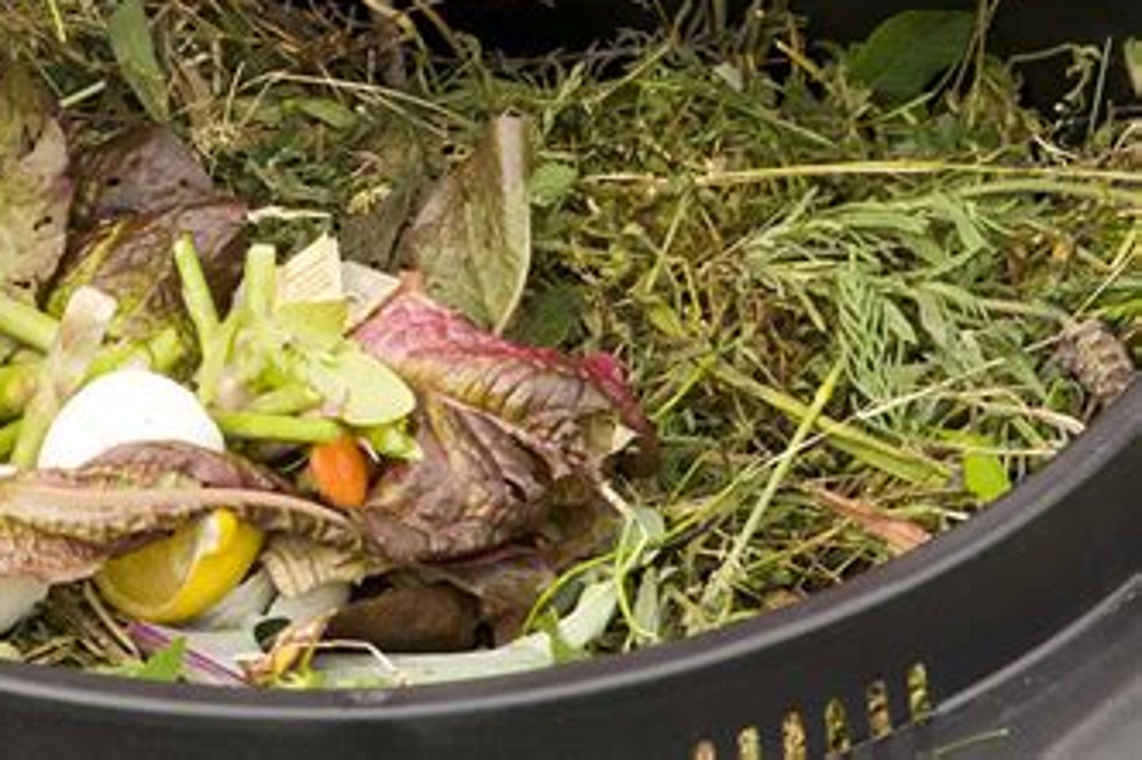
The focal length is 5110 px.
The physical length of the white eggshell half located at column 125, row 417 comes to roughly 0.05 m.
